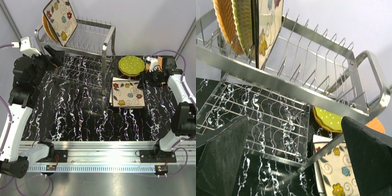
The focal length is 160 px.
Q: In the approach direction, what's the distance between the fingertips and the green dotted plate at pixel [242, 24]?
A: About 179 mm.
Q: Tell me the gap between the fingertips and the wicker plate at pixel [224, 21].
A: About 217 mm.
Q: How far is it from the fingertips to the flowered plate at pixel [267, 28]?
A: About 255 mm.
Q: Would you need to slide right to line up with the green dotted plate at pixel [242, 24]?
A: No.
